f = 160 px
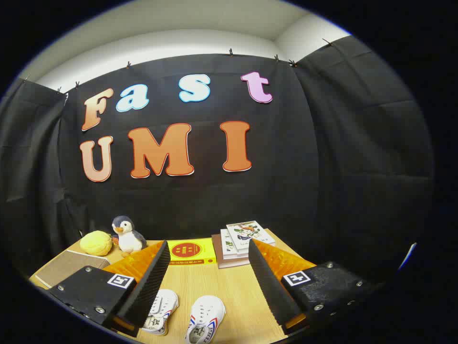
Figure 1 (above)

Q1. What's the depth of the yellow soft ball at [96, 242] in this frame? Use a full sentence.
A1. The yellow soft ball at [96, 242] has a depth from the camera of 429 mm.

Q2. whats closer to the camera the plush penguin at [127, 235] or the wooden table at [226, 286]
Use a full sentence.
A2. Of the two, the plush penguin at [127, 235] and the wooden table at [226, 286], the one nearest the camera is the wooden table.

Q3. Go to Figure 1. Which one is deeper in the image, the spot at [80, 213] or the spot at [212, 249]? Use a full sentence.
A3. As for the spot at [212, 249] and the spot at [80, 213], the farther away is the spot at [80, 213].

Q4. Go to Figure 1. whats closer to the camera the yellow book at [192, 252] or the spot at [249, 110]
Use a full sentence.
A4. Depth-wise, of the yellow book at [192, 252] and the spot at [249, 110], the nearer is the yellow book at [192, 252].

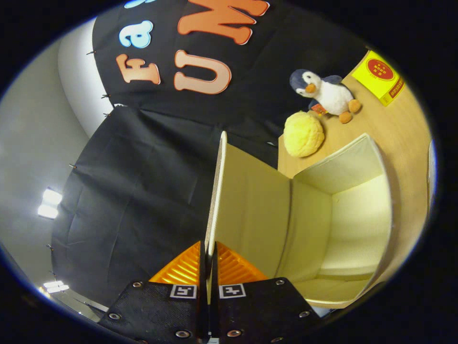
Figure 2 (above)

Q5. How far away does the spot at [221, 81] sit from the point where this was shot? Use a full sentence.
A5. From the viewpoint of this photo, the spot at [221, 81] is 696 mm away.

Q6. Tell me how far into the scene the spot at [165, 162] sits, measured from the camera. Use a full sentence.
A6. The distance between the lens and the spot at [165, 162] is 939 mm.

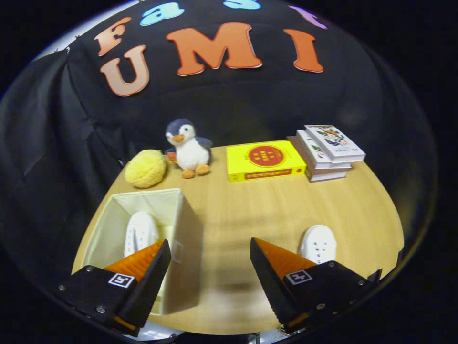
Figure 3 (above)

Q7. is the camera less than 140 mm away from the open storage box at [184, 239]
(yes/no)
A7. no

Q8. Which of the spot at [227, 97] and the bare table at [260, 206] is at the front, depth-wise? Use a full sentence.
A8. In this photo, of the spot at [227, 97] and the bare table at [260, 206], the one closer to the camera is the bare table at [260, 206].

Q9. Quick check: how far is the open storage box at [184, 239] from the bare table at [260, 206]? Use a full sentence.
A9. The Euclidean distance from the open storage box at [184, 239] to the bare table at [260, 206] measures 247 mm.

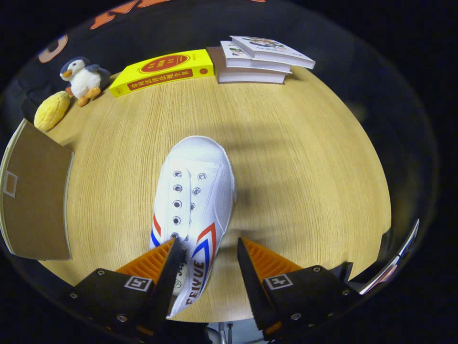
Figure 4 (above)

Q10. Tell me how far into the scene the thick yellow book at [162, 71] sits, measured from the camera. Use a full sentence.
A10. The thick yellow book at [162, 71] appears at a camera distance of 267 mm.

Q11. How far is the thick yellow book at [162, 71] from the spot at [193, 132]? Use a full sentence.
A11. A string stretched from the thick yellow book at [162, 71] to the spot at [193, 132] would measure 220 mm.

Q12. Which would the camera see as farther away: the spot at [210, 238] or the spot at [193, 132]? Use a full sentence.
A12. Comparing how far the spot at [210, 238] and the spot at [193, 132] are from the camera, the farther is the spot at [193, 132].

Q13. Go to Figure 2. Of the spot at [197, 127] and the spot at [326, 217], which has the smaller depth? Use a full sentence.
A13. In the comparison between the spot at [197, 127] and the spot at [326, 217], the closer to the camera is the spot at [326, 217].

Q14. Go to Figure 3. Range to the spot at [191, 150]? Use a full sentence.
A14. The z-distance from the camera to the spot at [191, 150] is 519 mm.

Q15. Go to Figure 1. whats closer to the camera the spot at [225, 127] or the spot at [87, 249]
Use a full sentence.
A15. In the comparison between the spot at [225, 127] and the spot at [87, 249], the closer to the camera is the spot at [87, 249].

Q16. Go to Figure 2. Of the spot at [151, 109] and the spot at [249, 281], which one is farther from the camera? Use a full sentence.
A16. Checking the spot at [249, 281] against the spot at [151, 109], the farther from the camera turns out to be the spot at [151, 109].

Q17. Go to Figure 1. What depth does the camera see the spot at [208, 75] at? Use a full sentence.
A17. The camera sees the spot at [208, 75] at a depth of 815 mm.

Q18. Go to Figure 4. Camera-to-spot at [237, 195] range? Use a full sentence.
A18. The camera sees the spot at [237, 195] at a depth of 191 mm.

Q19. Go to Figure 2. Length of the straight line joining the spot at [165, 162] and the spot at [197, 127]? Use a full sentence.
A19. In the real scene, the spot at [165, 162] and the spot at [197, 127] are separated by 371 mm, point to point.

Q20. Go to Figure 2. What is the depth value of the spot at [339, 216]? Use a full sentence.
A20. The depth of the spot at [339, 216] is 299 mm.

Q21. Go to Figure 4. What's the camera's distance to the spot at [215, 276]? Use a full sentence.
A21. The picture puts the spot at [215, 276] at a depth of 144 mm.

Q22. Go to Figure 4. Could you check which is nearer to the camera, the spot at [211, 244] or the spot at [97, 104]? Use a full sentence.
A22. Of the spot at [97, 104] and the spot at [211, 244], the one nearer the lens is the spot at [211, 244].

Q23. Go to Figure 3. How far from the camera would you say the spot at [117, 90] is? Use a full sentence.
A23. Looking through the camera, the spot at [117, 90] is about 587 mm away.

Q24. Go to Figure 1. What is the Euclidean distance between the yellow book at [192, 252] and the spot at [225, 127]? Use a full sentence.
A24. The straight-line distance between the yellow book at [192, 252] and the spot at [225, 127] is 723 mm.

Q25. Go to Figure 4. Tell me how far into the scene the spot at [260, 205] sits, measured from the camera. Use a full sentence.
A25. Looking through the camera, the spot at [260, 205] is about 187 mm away.

